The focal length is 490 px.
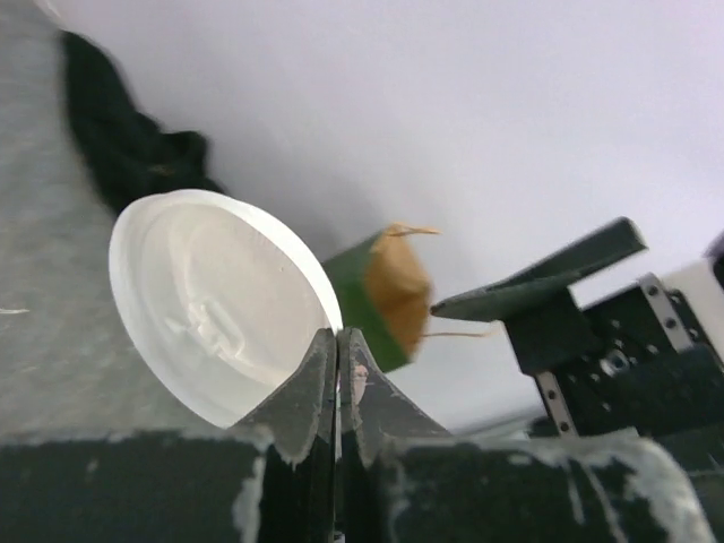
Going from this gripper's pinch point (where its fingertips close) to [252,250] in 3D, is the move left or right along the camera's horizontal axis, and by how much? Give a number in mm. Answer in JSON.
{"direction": "left", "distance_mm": 26}

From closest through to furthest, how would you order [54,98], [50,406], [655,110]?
[50,406] < [54,98] < [655,110]

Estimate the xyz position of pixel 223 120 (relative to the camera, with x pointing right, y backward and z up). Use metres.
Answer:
(-0.212, -0.739, 0.230)

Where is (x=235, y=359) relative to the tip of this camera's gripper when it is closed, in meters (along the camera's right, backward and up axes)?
(-0.038, -0.024, -0.012)

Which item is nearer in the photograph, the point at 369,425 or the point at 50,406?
the point at 369,425

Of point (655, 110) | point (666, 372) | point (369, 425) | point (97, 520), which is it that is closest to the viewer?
point (97, 520)

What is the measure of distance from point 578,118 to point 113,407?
0.675 metres

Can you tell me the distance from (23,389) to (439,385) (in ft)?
2.238

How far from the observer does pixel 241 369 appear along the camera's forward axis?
0.571ft

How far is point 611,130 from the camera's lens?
670 millimetres

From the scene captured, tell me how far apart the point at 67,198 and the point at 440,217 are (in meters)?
0.510

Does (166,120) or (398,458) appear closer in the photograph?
(398,458)

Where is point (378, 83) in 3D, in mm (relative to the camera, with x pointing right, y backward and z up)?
(22, -684, 263)

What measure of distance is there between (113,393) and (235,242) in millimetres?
444

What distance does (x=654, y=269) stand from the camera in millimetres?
753

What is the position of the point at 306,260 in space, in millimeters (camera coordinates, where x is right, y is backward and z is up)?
(-16, -142, 3)

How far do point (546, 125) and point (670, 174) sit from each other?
185 millimetres

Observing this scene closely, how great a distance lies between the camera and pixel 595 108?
2.164 feet

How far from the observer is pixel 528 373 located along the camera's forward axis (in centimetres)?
31.5

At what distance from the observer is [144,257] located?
0.548 ft

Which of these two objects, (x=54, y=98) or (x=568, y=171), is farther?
(x=568, y=171)

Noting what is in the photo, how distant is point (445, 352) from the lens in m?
0.892

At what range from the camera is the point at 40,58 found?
607 millimetres

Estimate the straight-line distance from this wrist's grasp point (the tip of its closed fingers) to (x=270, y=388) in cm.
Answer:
4.0

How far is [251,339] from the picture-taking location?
0.544ft

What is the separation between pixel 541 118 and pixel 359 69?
0.849 ft

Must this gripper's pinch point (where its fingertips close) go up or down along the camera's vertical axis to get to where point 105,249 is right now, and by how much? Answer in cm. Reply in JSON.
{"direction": "up", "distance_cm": 4.6}
